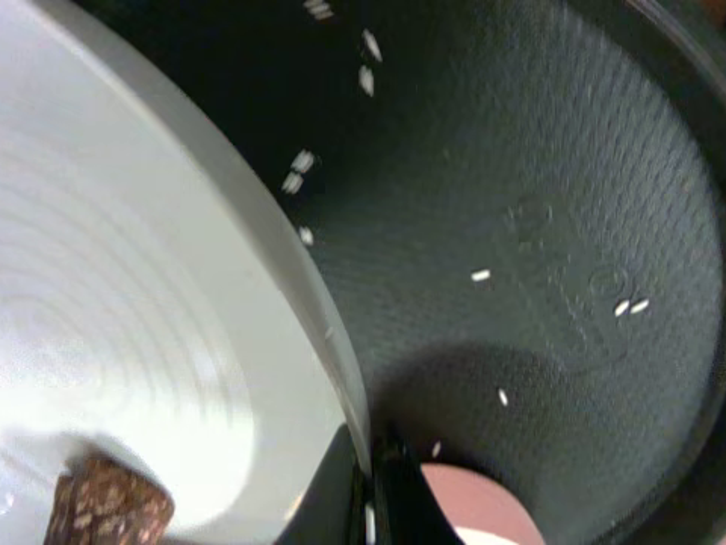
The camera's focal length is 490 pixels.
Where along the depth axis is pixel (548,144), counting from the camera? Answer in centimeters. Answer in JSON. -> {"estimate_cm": 17}
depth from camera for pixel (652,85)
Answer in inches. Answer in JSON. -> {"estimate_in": 6}
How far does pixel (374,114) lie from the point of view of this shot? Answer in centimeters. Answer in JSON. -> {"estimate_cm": 17}
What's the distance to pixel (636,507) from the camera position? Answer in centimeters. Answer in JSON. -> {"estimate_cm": 23}
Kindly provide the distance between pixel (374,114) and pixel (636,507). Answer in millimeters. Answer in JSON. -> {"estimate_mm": 217}
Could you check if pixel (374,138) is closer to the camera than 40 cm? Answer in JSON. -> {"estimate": true}
